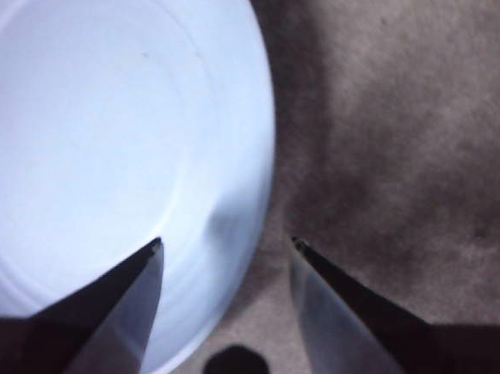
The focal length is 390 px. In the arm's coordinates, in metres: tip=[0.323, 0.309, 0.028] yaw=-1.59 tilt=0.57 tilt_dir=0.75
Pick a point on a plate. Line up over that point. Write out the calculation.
Plate: at (113, 113)
Spot straight below the gripper: (231, 247)
Error right in the image ≈ -0.057 m
Error up in the image ≈ 0.051 m
Image right, in the arm's axes = (cos(yaw), sin(yaw)) = (cos(-1.59), sin(-1.59)) = (-0.019, -1.000)
Image up, in the arm's axes = (-sin(yaw), cos(yaw)) = (1.000, -0.019)
Move = error right * image right + error up * image up = -0.057 * (-0.019, -1.000) + 0.051 * (1.000, -0.019) = (0.052, 0.056) m
New position = tip + move = (0.323, 0.309) + (0.052, 0.056) = (0.375, 0.365) m
Length of the move = sqrt(0.052^2 + 0.056^2) = 0.076 m
Lined up to begin with (within 0.02 m)? 0.076 >= 0.02, so no
